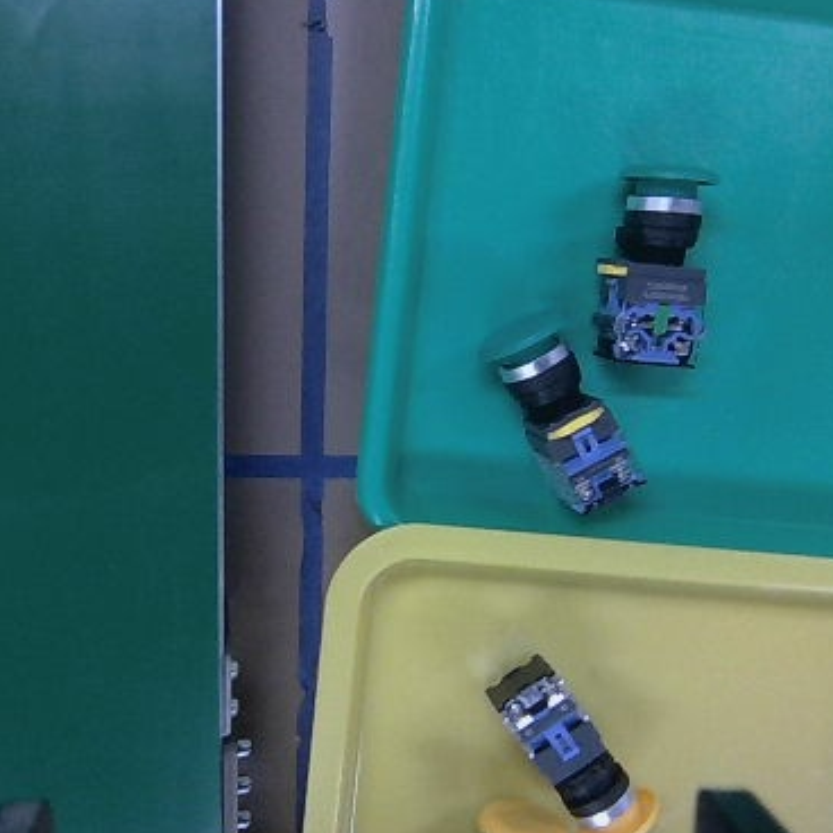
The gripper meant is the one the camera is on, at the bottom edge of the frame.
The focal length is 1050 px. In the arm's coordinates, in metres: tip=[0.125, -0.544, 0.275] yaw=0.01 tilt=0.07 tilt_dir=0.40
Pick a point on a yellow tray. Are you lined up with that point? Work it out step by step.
Yellow tray: at (820, 684)
Where the gripper would land: (279, 520)
Gap right in the image ≈ 0.239 m
Gap up in the image ≈ -0.080 m
Image right, in the arm's axes = (cos(yaw), sin(yaw)) = (cos(0.01), sin(0.01)) = (1.000, 0.010)
Image up, in the arm's axes = (-sin(yaw), cos(yaw)) = (-0.010, 1.000)
Move = gap right × image right + gap up × image up = 0.239 × (1.000, 0.010) + (-0.080) × (-0.010, 1.000) = (0.240, -0.078) m
Goal = tip + move = (0.125, -0.544) + (0.240, -0.078) = (0.365, -0.622) m
Length of the move = √(0.240² + (-0.078)²) = 0.252 m
Lined up (within 0.02 m)? 0.252 ≥ 0.02, so no
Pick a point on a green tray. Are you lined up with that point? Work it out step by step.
Green tray: at (585, 46)
Where the gripper would land: (279, 520)
Gap right in the image ≈ 0.127 m
Gap up in the image ≈ 0.192 m
Image right, in the arm's axes = (cos(yaw), sin(yaw)) = (cos(0.01), sin(0.01)) = (1.000, 0.010)
Image up, in the arm's axes = (-sin(yaw), cos(yaw)) = (-0.010, 1.000)
Move = gap right × image right + gap up × image up = 0.127 × (1.000, 0.010) + 0.192 × (-0.010, 1.000) = (0.125, 0.193) m
Goal = tip + move = (0.125, -0.544) + (0.125, 0.193) = (0.250, -0.351) m
Length of the move = √(0.125² + 0.193²) = 0.230 m
Lined up (within 0.02 m)? 0.230 ≥ 0.02, so no
